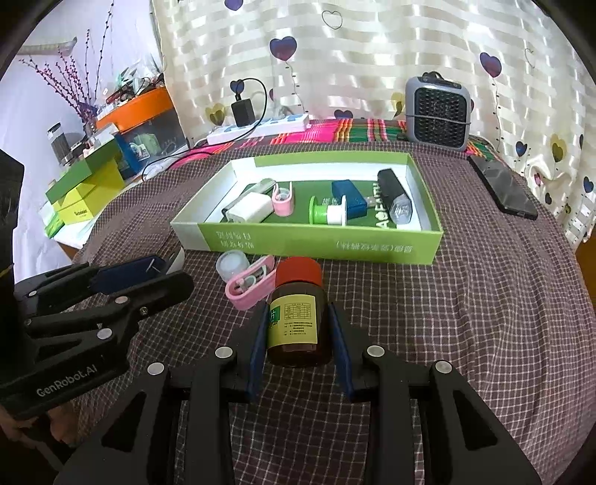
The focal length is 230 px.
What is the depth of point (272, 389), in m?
0.121
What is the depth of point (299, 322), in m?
0.097
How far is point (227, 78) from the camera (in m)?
0.470
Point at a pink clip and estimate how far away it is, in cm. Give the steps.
Pixel: (259, 290)
Endpoints: (245, 270), (264, 298)
Size in the image = sqrt((264 - 245)**2 + (298 - 270)**2) = 34 px
Physical size ~ 2.6 cm
Distance from the camera = focal length * physical size / size in the image = 230 * 2.6 / 34 = 17.6 cm
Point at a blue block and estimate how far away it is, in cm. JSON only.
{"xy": [340, 187], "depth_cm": 23.0}
